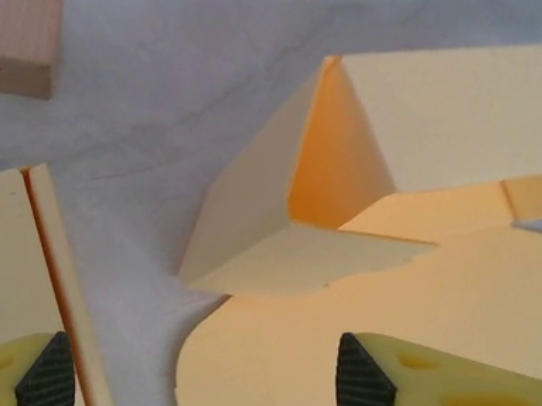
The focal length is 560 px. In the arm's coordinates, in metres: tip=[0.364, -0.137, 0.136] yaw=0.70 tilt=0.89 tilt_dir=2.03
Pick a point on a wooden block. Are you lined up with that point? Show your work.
Wooden block: at (14, 37)
Where the gripper would land if it went straight down: (111, 376)
Gap right in the image ≈ -0.045 m
Gap up in the image ≈ 0.113 m
Image right, in the arm's axes = (cos(yaw), sin(yaw)) = (cos(0.70), sin(0.70)) = (0.765, 0.644)
Image up, in the arm's axes = (-sin(yaw), cos(yaw)) = (-0.644, 0.765)
Move = gap right × image right + gap up × image up = -0.045 × (0.765, 0.644) + 0.113 × (-0.644, 0.765) = (-0.107, 0.057) m
Goal = tip + move = (0.364, -0.137) + (-0.107, 0.057) = (0.257, -0.080) m
Length of the move = √((-0.107)² + 0.057²) = 0.121 m
Lined up (within 0.02 m)? 0.121 ≥ 0.02, so no
